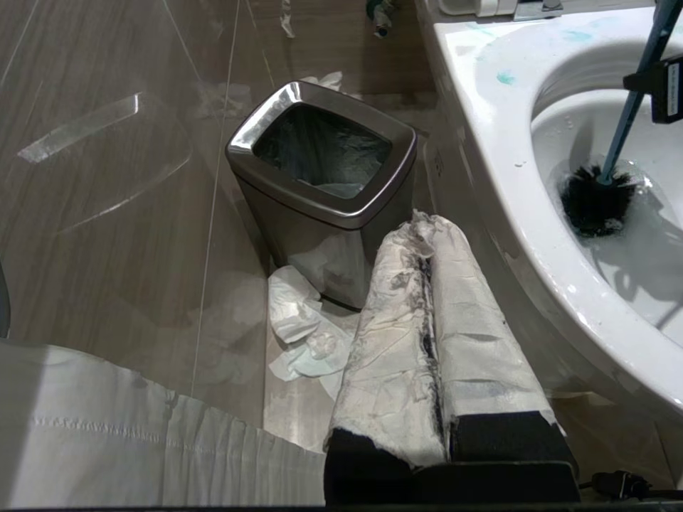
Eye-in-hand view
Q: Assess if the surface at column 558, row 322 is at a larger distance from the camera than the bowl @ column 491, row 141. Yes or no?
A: No.
